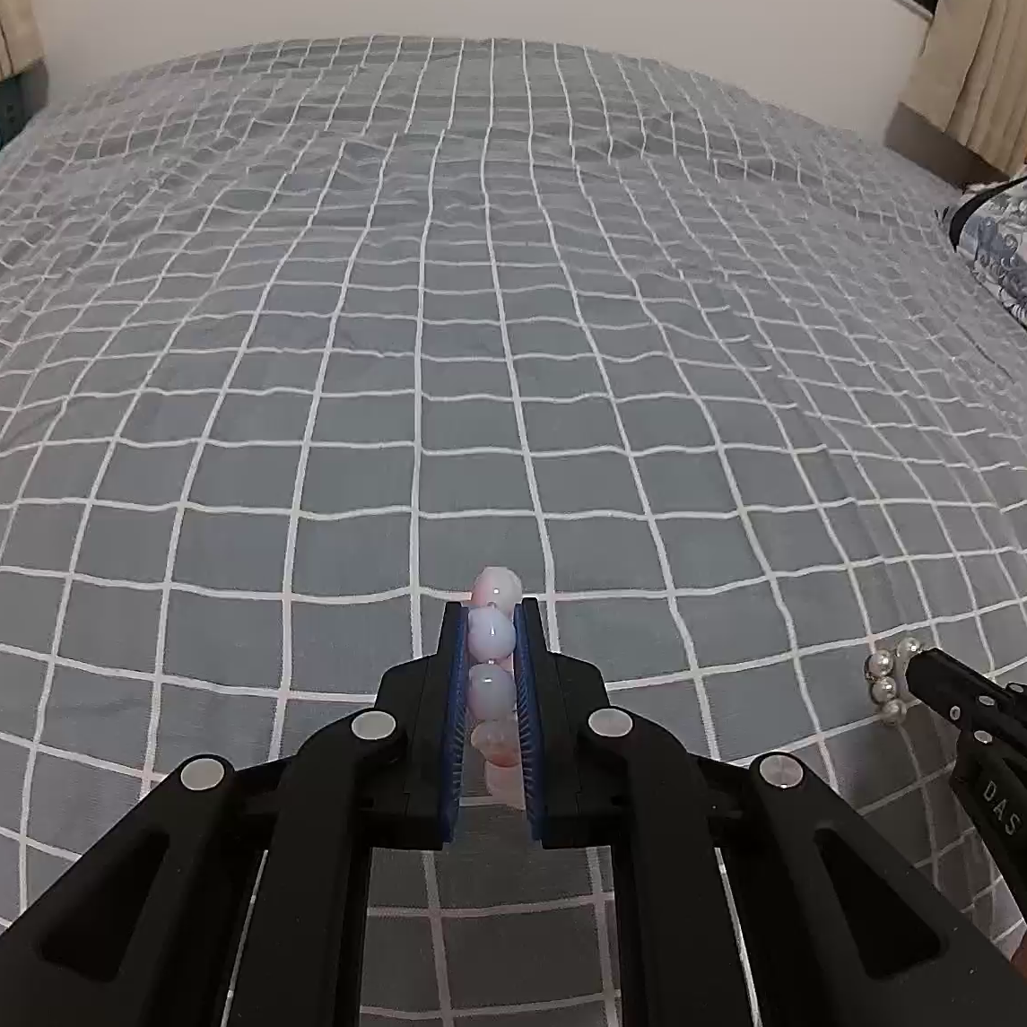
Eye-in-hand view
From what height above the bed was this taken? 17.5 cm
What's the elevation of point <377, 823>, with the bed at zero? 10.0 cm
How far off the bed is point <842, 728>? 0.0 cm
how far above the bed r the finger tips 5.3 cm
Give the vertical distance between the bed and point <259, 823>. 9.8 cm
